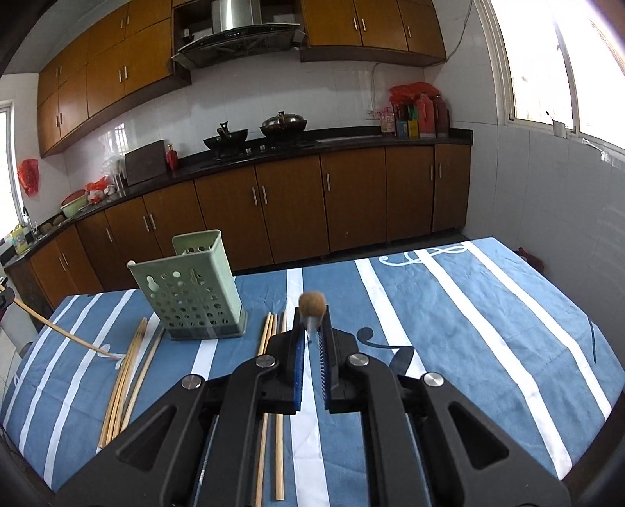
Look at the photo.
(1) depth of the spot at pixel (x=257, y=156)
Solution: 130 centimetres.
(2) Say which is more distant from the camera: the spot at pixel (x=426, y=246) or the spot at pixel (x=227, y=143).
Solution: The spot at pixel (x=426, y=246) is further.
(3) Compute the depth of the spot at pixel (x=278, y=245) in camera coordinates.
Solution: I'd say 155 centimetres.
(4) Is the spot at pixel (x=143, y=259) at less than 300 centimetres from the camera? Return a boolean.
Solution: true
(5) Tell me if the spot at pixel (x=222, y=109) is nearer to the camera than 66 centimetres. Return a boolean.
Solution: false
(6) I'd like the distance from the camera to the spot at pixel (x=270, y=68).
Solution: I'd estimate 146 centimetres.
